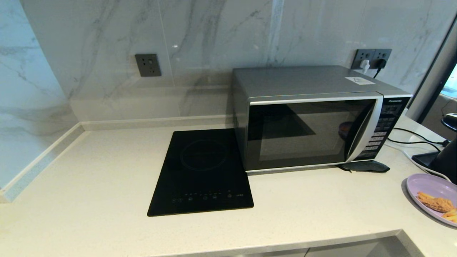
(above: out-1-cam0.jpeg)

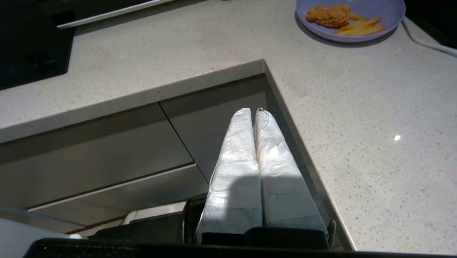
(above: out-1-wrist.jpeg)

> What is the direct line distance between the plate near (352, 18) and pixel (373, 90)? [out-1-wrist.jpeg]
approximately 0.176 m
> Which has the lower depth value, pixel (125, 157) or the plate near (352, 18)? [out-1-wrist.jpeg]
the plate near (352, 18)
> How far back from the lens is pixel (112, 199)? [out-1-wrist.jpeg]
approximately 0.824 m
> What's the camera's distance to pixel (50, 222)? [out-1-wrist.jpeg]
approximately 0.855 m
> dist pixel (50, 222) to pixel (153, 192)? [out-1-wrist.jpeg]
approximately 0.408 m
